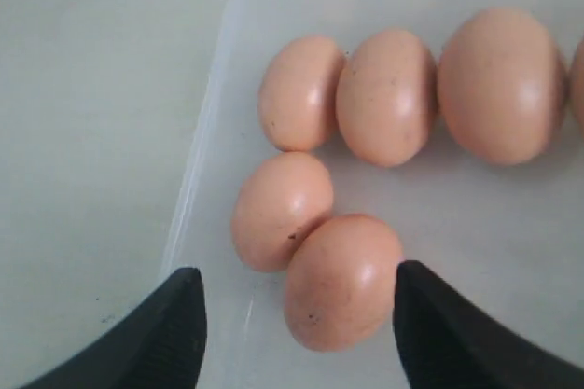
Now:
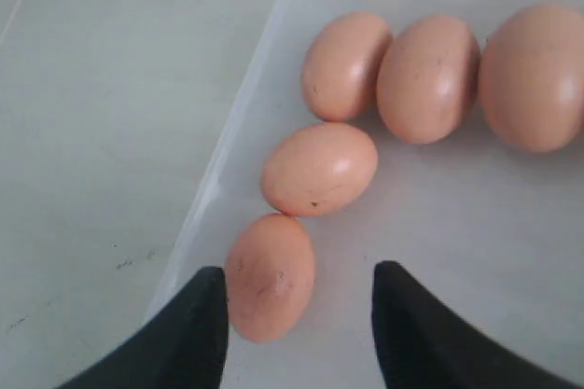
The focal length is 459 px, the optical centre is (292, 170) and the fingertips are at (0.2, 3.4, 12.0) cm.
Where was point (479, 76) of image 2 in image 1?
[438, 91]
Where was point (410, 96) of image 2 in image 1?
[369, 121]
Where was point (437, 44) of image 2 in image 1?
[388, 63]
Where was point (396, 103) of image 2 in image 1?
[358, 128]
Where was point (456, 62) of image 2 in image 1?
[412, 79]
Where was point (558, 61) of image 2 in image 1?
[515, 68]
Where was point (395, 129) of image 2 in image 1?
[361, 154]
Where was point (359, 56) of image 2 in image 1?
[313, 84]
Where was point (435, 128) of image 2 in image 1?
[401, 149]
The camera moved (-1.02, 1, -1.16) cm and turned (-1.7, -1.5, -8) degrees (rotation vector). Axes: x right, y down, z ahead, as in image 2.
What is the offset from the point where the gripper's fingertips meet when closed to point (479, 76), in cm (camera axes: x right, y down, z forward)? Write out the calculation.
Match in image 1: (438, 91)
Lens distortion: small
Corrected for the turn = (438, 91) rotated by (1.7, 1.5, 8) degrees = (463, 98)
Disparity in y = 98 - 76 = 22 px
Pixels from centre = 98 - 170 = -72 px
Depth = (focal length * move down - pixels from centre * move ahead) / disparity = (459 * 1 - (-72) * (-1.16)) / 22 = (459 - 83.52) / 22 = 375.48 / 22 = 17.1 cm
Right of the camera = (x - centre x) * depth / focal length = (479 - 292) * 17.1 / 459 = 7.0 cm
Down from the camera = (y - centre y) * depth / focal length = (76 - 170) * 17.1 / 459 = -3.5 cm
From the fingertips = (right, down, depth) - fingertips = (7.0, -3.5, 17.1) - (0.2, 3.4, 12.0) = (6.8, -6.9, 5.1) cm
Is that point where the fingertips would close? no
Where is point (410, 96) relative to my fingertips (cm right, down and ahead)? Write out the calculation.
Match in image 1: (369, 121)
Lens distortion: small
Corrected for the turn = (369, 121) rotated by (1.7, 1.5, 8) degrees = (389, 119)
Disparity in y = 119 - 96 = 23 px
Pixels from centre = 119 - 170 = -51 px
Depth = (focal length * move down - pixels from centre * move ahead) / disparity = (459 * 1 - (-51) * (-1.16)) / 23 = (459 - 59.16) / 23 = 399.84 / 23 = 17.4 cm
Right of the camera = (x - centre x) * depth / focal length = (410 - 292) * 17.4 / 459 = 4.5 cm
Down from the camera = (y - centre y) * depth / focal length = (96 - 170) * 17.4 / 459 = -2.8 cm
From the fingertips = (right, down, depth) - fingertips = (4.5, -2.8, 17.4) - (0.2, 3.4, 12.0) = (4.3, -6.2, 5.4) cm
Is that point where the fingertips would close? no
